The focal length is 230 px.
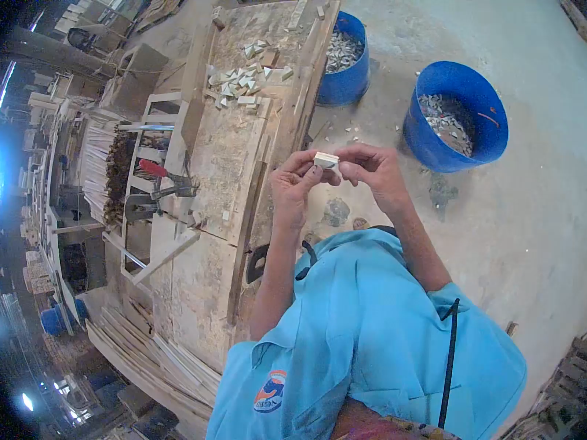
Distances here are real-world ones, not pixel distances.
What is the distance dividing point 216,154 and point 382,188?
0.603 m

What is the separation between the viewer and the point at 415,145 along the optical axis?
128.9 cm

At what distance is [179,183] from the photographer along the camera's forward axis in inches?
27.06

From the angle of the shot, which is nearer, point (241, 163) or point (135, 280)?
point (241, 163)

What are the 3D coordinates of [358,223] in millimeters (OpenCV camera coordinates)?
(425, 25, 1434)

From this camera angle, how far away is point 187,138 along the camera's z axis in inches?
28.05

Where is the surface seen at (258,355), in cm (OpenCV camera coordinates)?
(-5.3, 19.5, 28.0)

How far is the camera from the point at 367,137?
1.361 metres

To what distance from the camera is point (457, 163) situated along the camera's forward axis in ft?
4.007

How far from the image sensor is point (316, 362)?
0.733 ft

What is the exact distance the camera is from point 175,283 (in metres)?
0.840

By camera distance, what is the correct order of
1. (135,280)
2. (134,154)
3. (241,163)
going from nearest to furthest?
(241,163) → (135,280) → (134,154)

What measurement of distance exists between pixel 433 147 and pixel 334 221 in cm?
86.4

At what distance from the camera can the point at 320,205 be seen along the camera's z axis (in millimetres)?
1532

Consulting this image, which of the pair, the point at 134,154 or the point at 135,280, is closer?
the point at 135,280

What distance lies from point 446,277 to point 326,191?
1.268 metres

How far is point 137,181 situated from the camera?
117.1 centimetres

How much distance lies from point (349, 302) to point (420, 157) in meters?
1.383

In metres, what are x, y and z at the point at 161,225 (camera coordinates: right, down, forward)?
(-0.559, 0.030, 0.834)

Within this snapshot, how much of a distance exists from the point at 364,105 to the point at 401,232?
139.6 centimetres

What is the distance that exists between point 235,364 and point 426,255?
382mm

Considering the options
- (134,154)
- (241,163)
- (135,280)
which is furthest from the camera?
(134,154)
